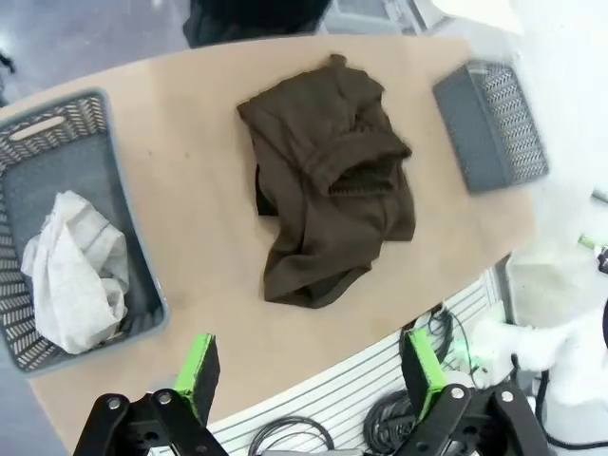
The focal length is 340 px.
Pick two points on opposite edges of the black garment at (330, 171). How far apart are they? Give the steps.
Real size ≈ 34.3 cm
Endpoints: (316, 70), (346, 287)
Size in the image = √((346 − 316)² + (287 − 70)²) = 219 px
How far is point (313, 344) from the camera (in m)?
0.544
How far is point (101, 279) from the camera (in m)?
0.339
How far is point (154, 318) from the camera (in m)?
0.387
